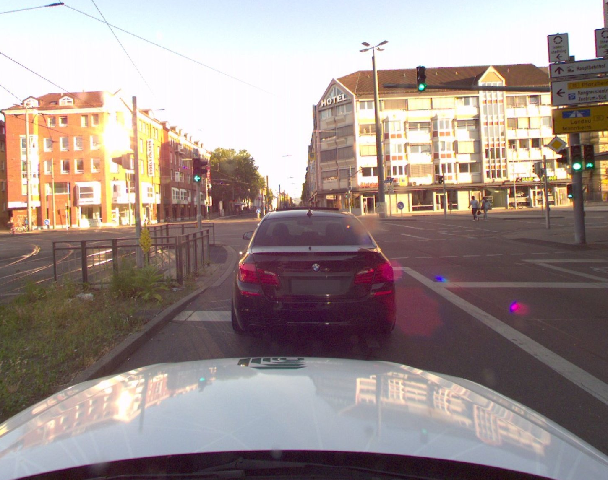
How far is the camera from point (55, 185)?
5672cm

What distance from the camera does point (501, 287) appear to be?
7.52 metres

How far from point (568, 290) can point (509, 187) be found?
2242 inches

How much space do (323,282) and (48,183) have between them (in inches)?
2470

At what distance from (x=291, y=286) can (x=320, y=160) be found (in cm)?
5778

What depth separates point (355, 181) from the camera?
56837 mm

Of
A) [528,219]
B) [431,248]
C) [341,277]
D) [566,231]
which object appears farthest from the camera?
[528,219]

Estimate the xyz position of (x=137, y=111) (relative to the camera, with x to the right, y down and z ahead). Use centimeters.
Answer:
(-461, -350, 1056)

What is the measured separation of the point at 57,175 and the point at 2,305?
189ft

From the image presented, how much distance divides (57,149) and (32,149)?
11.0 ft

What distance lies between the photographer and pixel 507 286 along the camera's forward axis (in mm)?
7629

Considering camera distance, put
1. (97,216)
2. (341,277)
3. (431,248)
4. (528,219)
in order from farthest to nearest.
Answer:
(97,216), (528,219), (431,248), (341,277)

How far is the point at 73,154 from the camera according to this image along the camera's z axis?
5398 centimetres

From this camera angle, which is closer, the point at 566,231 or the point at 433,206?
the point at 566,231

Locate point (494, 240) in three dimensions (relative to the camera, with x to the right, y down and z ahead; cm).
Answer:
(711, -4, 1632)

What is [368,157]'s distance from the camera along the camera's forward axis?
56.7 metres

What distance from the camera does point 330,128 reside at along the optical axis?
5883 cm

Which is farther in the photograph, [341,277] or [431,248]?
[431,248]

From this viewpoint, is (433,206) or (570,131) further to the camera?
(433,206)

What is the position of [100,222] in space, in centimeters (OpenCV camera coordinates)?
(-3009, -243, 5728)

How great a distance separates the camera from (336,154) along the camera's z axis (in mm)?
58486

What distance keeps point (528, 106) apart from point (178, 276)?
207ft

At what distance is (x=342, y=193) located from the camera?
59.1 metres
